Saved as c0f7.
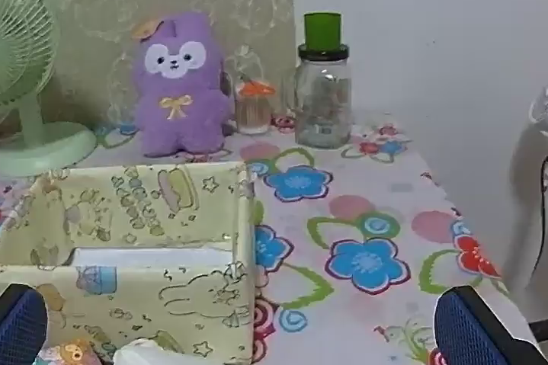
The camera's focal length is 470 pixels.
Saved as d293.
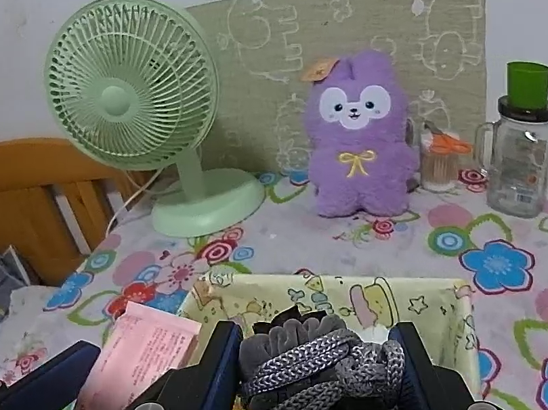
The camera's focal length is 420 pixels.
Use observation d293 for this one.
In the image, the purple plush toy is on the right.
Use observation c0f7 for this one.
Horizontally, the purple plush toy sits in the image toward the left.
